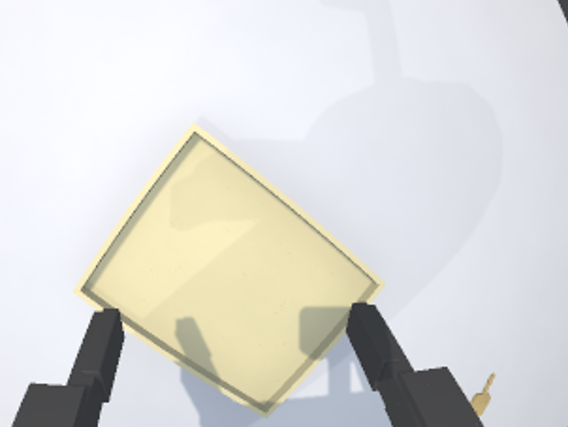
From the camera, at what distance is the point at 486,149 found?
0.813ft

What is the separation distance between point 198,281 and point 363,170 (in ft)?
0.40

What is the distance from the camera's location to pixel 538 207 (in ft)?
0.88

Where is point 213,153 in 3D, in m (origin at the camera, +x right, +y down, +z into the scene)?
(-0.039, -0.035, 0.204)

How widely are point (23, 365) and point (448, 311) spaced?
1.028ft

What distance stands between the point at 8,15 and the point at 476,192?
0.34 metres

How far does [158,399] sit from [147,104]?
190mm

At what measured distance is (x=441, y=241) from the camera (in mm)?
246

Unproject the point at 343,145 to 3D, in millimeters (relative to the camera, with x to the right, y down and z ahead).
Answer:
(37, -42, 223)

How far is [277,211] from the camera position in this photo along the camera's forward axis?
0.21m

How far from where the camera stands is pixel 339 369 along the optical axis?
239mm

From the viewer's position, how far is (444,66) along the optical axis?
23.4 centimetres

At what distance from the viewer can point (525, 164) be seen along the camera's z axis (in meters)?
0.26

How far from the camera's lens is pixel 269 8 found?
0.20 m
